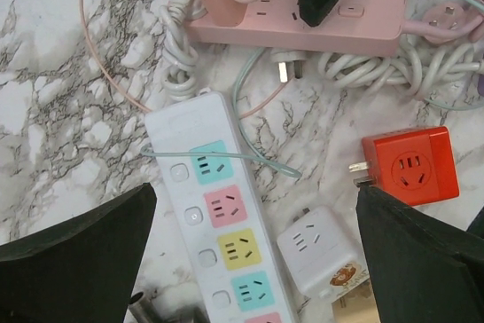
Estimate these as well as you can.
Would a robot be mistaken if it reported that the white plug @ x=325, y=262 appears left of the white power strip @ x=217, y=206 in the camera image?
yes
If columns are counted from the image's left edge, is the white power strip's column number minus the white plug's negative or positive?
negative
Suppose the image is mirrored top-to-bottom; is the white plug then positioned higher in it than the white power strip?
yes
